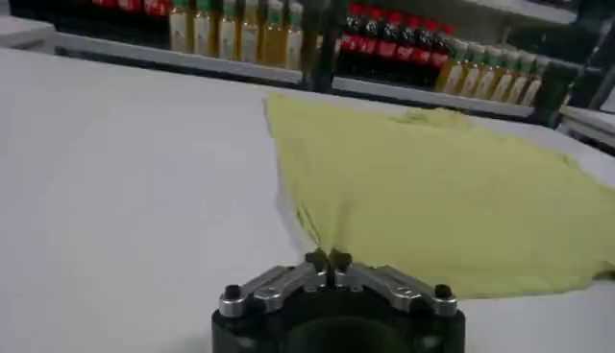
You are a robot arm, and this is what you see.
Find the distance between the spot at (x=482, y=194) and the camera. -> Along the camera's viewing axis, the spot at (x=482, y=194) is 37.9 cm out.
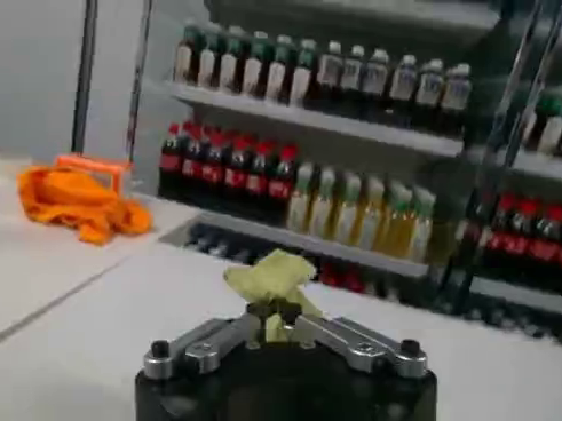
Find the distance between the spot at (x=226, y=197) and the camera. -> Along the camera's viewing axis, the spot at (x=226, y=197) is 118.0 cm out.
